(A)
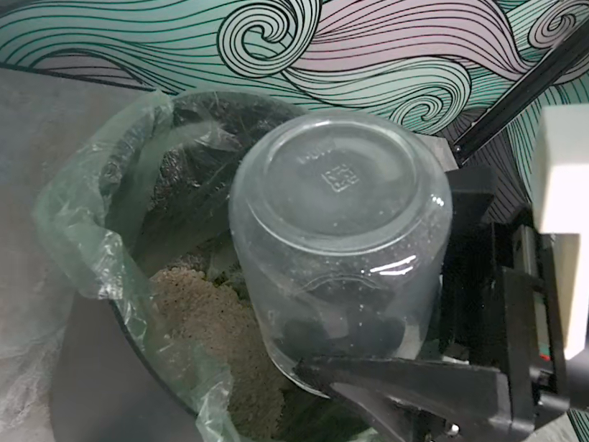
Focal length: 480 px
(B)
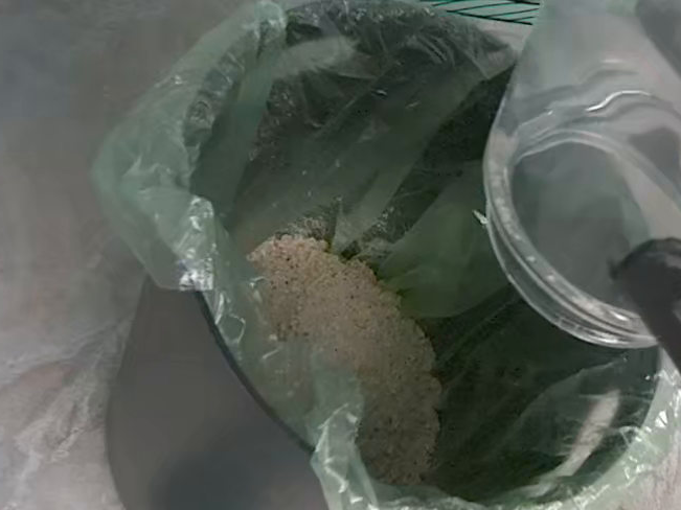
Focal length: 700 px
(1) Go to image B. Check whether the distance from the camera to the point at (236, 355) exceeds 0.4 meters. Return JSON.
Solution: {"answer": false}
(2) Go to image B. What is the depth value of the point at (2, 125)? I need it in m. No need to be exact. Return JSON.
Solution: {"answer_m": 0.49}
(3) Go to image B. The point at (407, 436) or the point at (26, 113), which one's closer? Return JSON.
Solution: {"answer": "point at (407, 436)"}
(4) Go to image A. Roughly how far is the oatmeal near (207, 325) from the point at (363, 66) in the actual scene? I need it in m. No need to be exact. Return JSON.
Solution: {"answer_m": 0.44}
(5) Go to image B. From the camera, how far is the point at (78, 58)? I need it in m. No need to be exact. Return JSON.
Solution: {"answer_m": 0.53}
